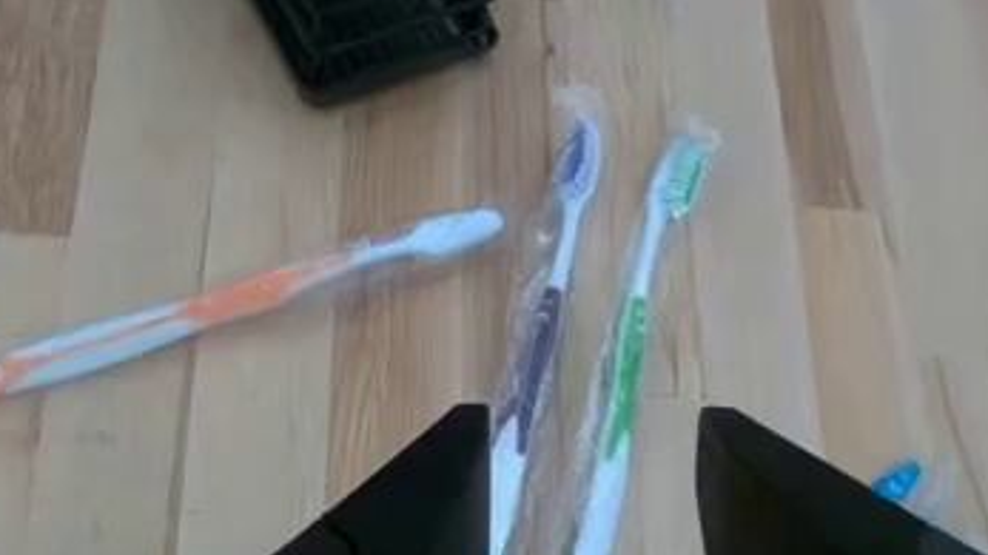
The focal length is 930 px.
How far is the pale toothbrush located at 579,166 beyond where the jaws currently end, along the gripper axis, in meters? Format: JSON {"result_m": 0.238}
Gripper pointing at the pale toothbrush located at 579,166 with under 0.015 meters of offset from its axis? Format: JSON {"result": false}
